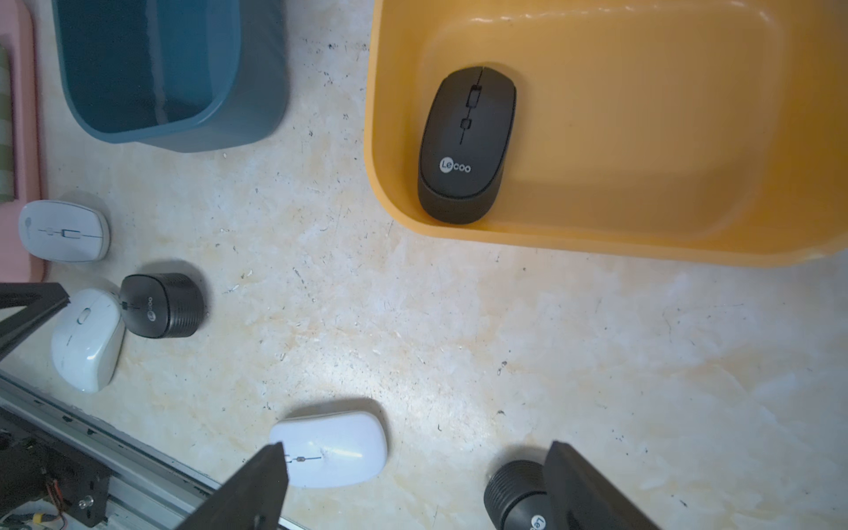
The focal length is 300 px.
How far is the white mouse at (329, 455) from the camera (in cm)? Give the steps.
Real span ≈ 5.6 cm
Endpoints: (325, 415), (333, 486)
Span in the image = sqrt((333 - 325)^2 + (486 - 415)^2) = 71 px
Distance = focal length * real span / span in the image = 300 * 5.6 / 71 = 23.7 cm
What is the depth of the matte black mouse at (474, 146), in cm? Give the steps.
Real span ≈ 5.5 cm
Endpoints: (423, 135), (505, 153)
Span in the image = sqrt((505 - 423)^2 + (153 - 135)^2) = 84 px
Distance = focal length * real span / span in the image = 300 * 5.5 / 84 = 19.6 cm
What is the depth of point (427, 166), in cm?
19.7
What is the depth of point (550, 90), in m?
0.204
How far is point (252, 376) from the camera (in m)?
0.283
